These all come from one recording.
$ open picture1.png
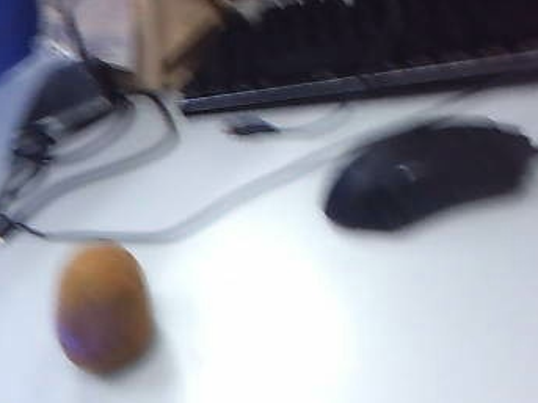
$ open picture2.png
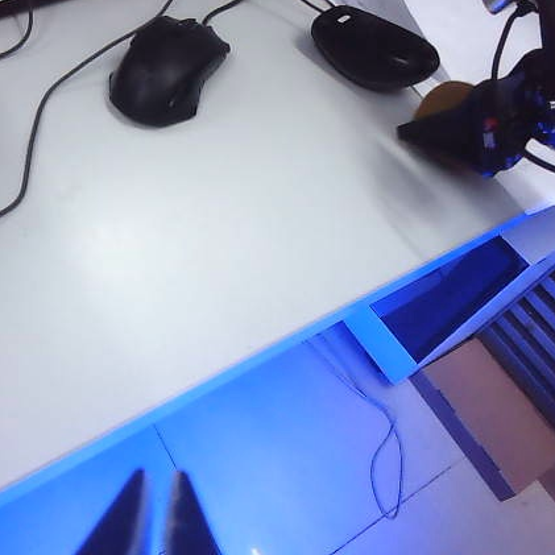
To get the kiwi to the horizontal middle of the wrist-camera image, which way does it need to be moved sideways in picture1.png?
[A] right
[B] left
A
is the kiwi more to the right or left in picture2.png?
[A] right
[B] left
A
